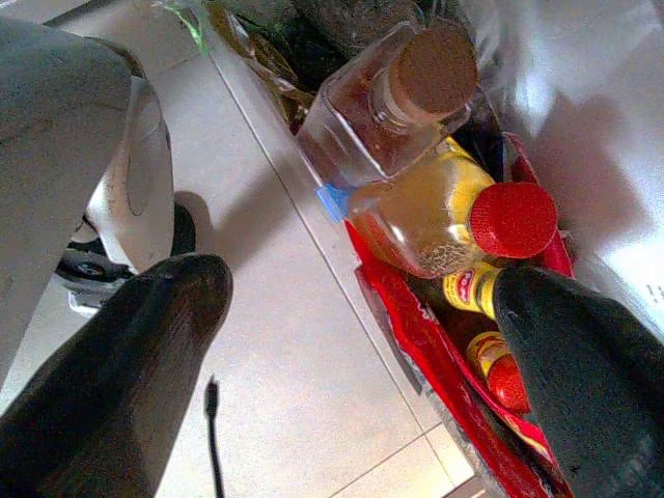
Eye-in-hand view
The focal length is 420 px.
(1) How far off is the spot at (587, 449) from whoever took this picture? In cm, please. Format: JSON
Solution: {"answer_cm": 6.9}
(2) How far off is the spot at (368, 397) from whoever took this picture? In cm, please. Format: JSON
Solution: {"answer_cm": 62.7}
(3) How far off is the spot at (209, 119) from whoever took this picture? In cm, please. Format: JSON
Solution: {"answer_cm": 58.7}
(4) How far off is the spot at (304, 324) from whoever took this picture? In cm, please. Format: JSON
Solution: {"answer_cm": 61.9}
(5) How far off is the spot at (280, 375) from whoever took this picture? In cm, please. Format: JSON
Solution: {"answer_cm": 61.9}
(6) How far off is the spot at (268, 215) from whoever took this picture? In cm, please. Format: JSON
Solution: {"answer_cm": 61.1}
